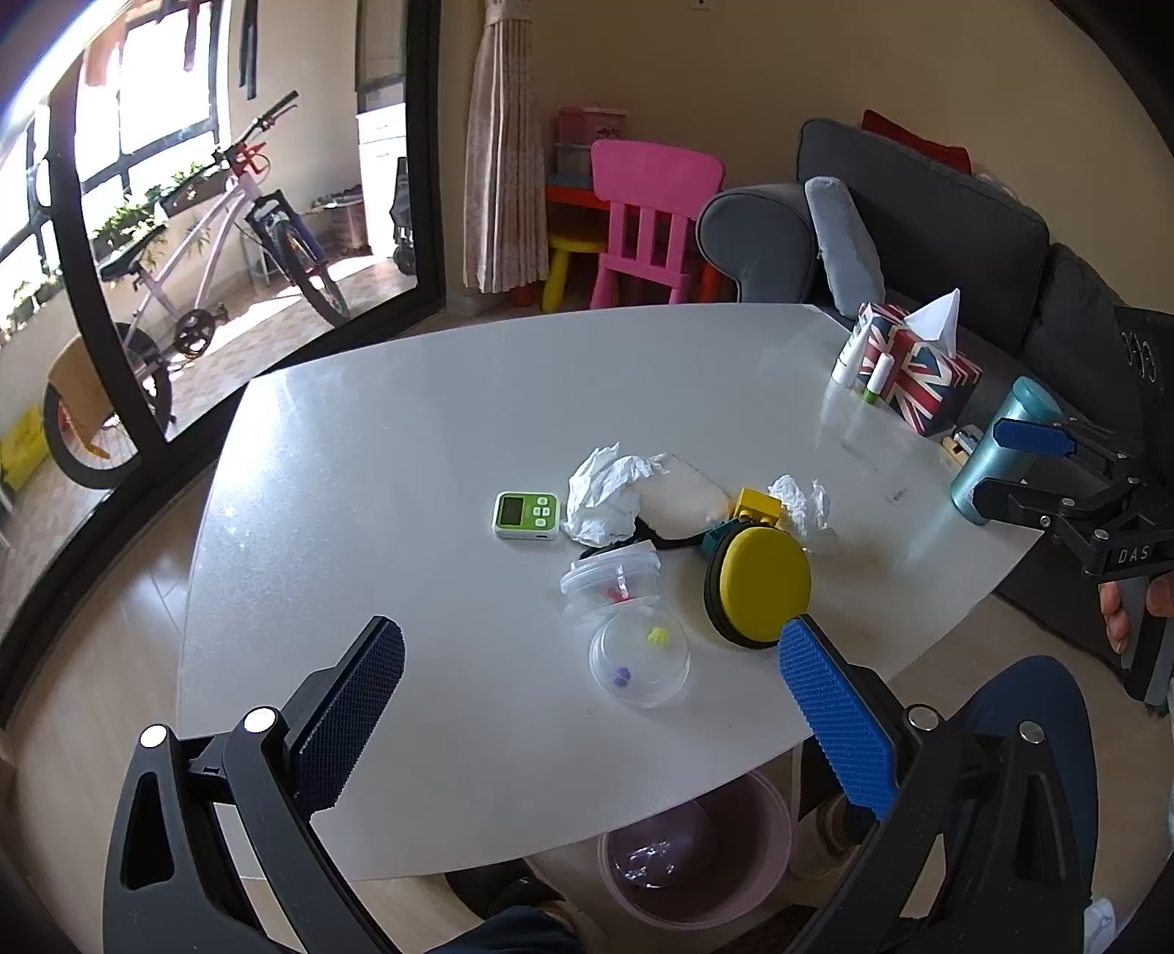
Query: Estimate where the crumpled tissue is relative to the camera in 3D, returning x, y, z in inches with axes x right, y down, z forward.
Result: (0.3, -0.1, 11.0)
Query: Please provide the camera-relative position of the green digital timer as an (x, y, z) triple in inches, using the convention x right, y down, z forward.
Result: (-1.9, 0.5, 12.6)
